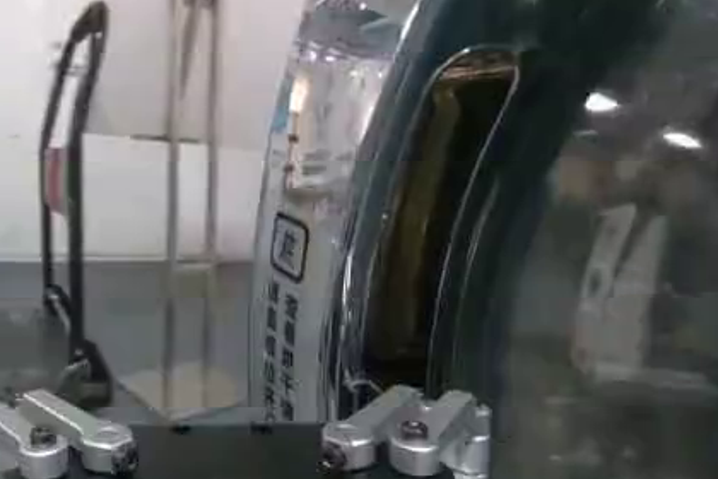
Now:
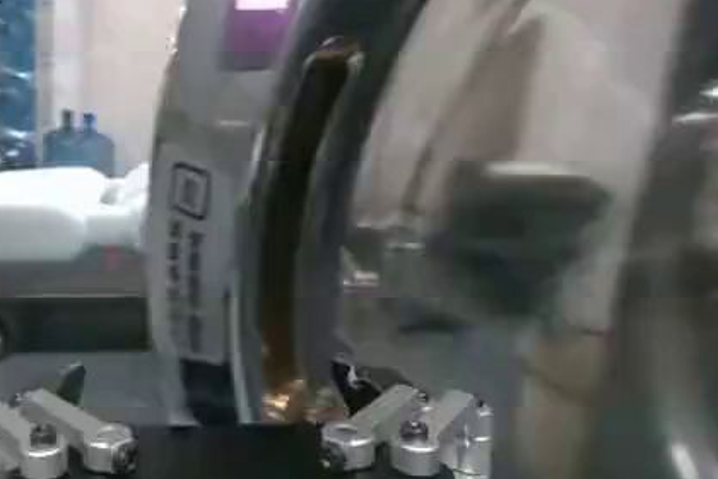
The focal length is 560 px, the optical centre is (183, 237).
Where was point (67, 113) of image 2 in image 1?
out of view
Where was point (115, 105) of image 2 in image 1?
out of view
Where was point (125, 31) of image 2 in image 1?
out of view
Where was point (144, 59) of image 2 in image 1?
out of view
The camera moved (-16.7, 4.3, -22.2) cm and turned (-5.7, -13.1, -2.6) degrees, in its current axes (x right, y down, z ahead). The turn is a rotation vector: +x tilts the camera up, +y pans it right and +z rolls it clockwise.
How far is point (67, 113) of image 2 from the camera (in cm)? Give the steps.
In image 1: out of view, so can't triangulate
Depth by eye ≈ 319.2 cm
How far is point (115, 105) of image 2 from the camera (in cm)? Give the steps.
In image 1: out of view, so can't triangulate
Depth by eye ≈ 329.8 cm
